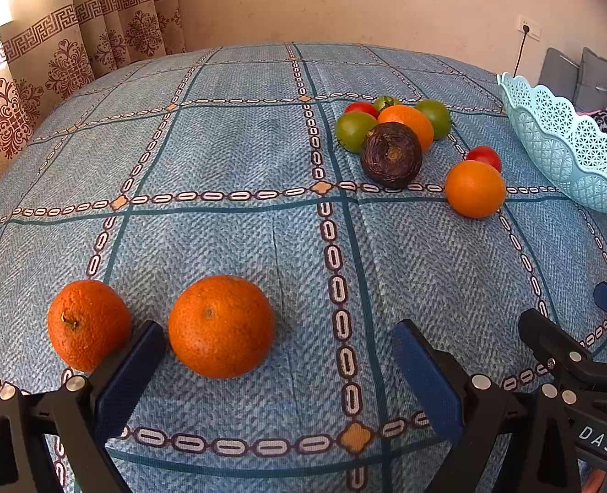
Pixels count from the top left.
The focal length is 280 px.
Say the depth of point <161, 110>. Tell me briefly.
=> It's about 225 millimetres away.
Please report the distance between the lens and point <334, 480>. Tell me briefly.
=> Close to 77 millimetres.
Which is nearer to us in this shot, point <465, 257> or point <280, 151>? Tell me briefly.
=> Closer: point <465, 257>
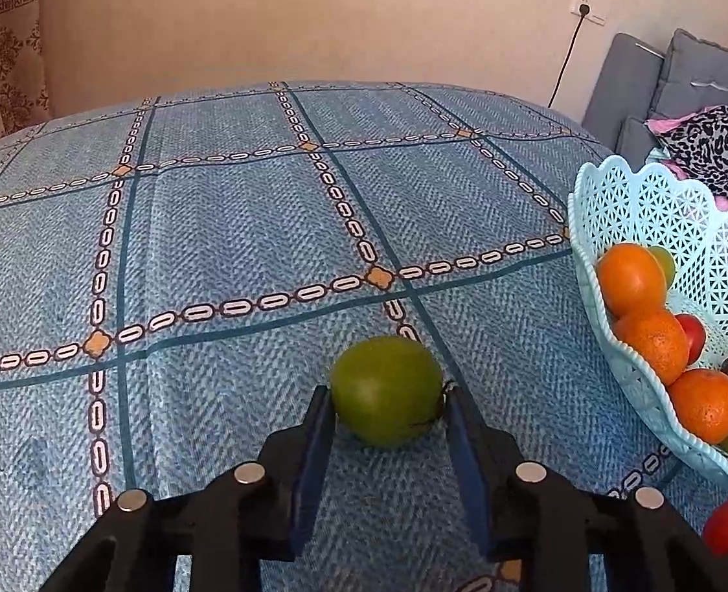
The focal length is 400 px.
Say the depth of point <631, 294>. Tell me briefly.
=> It's about 156 millimetres away.
Please report the distance between the lens and point <366, 373>. Tell me briefly.
=> Close to 112 millimetres.
Which is nearer to us in this shot, point <500, 342> or point <205, 493>? Tell me briefly.
=> Closer: point <205, 493>
